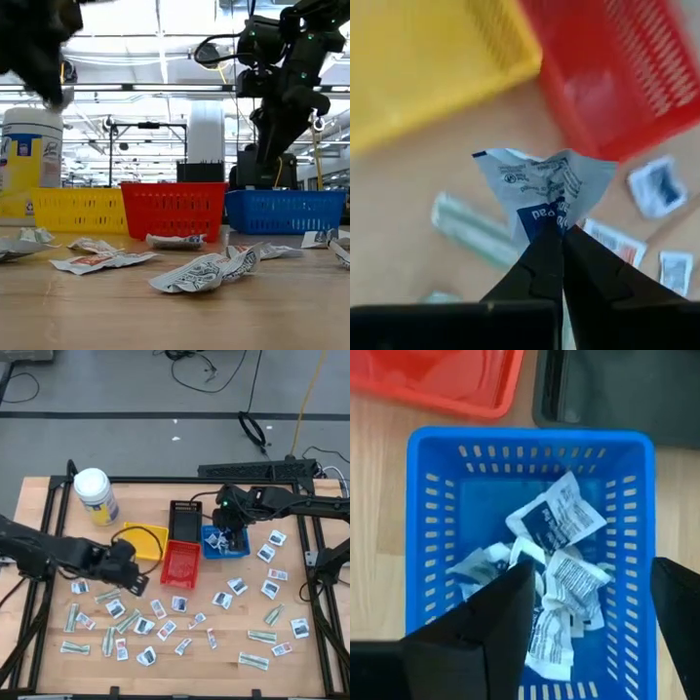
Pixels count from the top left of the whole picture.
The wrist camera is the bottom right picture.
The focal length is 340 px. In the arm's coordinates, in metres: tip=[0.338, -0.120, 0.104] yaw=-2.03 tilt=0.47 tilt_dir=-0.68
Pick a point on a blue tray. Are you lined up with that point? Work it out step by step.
Blue tray: pixel (432, 532)
Going straight down, the gripper lands at: (564, 562)
Error right in the image ≈ -0.067 m
Error up in the image ≈ 0.015 m
Image right, in the arm's axes = (cos(yaw), sin(yaw)) = (cos(-2.03), sin(-2.03)) = (-0.443, -0.896)
Image up, in the arm's axes = (-sin(yaw), cos(yaw)) = (0.896, -0.443)
Move = error right · image right + error up · image up = -0.067 · (-0.443, -0.896) + 0.015 · (0.896, -0.443) = (0.043, 0.053) m
Target = tip + move = (0.338, -0.120) + (0.043, 0.053) = (0.381, -0.067) m
Length of the move = √(0.043² + 0.053²) = 0.068 m
Lined up (within 0.02 m)? 0.068 ≥ 0.02, so no
